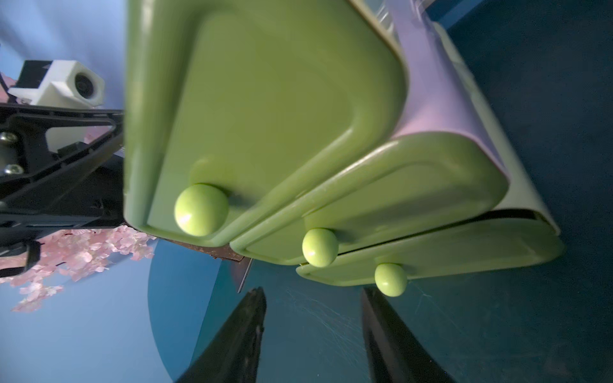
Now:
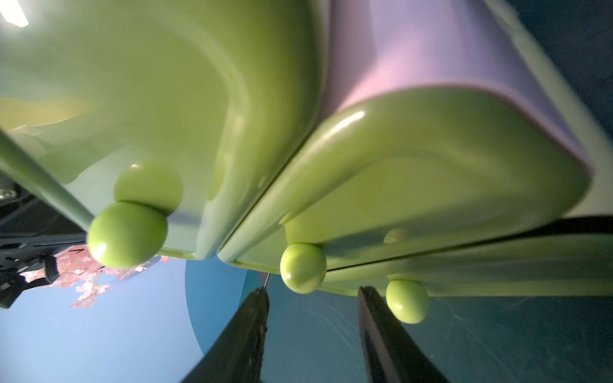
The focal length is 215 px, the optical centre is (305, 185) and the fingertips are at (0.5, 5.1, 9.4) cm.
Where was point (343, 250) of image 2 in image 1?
[351, 234]
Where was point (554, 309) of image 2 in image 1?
[488, 280]
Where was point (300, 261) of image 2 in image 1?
[322, 242]
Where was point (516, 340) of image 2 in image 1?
[464, 305]
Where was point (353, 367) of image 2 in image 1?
[337, 347]
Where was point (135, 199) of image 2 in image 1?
[214, 183]
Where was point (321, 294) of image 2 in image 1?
[305, 289]
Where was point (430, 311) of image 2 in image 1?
[405, 292]
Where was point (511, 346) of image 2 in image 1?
[461, 310]
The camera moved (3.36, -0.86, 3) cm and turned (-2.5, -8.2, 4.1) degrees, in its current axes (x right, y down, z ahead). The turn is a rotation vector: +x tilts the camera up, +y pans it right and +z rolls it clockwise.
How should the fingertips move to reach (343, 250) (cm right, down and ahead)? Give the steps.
Match in image 1: (351, 234)
Lens distortion: small
Corrected for the turn = (351, 234) rotated by (2.5, 8.2, -4.1) degrees = (387, 221)
Shift in x = 387 - 343 = 44 px
Pixels from centre = 387 - 305 = 82 px
Depth = (focal length * move right - pixels from centre * move ahead) / shift = (215 * 3.36 - 82 * 3) / 44 = (722.4 - 246) / 44 = 476.4 / 44 = 10.8 cm
Right of the camera ~ 1.9 cm
Down from the camera ~ 3.0 cm
Offset = (right, down, depth) - fingertips = (1.9, 3.0, 10.8) - (0.5, 5.1, 9.4) = (1.4, -2.1, 1.4) cm
Would closing now pinch that exact spot? no
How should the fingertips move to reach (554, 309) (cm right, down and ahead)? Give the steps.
Match in image 1: (488, 280)
Lens distortion: small
Corrected for the turn = (488, 280) rotated by (2.5, 8.2, -4.1) degrees = (552, 266)
Shift in y = 266 - 309 = -43 px
Pixels from centre = 266 - 185 = 81 px
Depth = (focal length * move down - pixels from centre * move ahead) / shift = (215 * (-0.86) - 81 * 3) / (-43) = (-184.9 - 243) / (-43) = -427.9 / (-43) = 10.0 cm
Right of the camera ~ 11.7 cm
Down from the camera ~ 5.4 cm
Offset = (right, down, depth) - fingertips = (11.7, 5.4, 10.0) - (0.5, 5.1, 9.4) = (11.2, 0.3, 0.6) cm
Would closing now pinch that exact spot? no
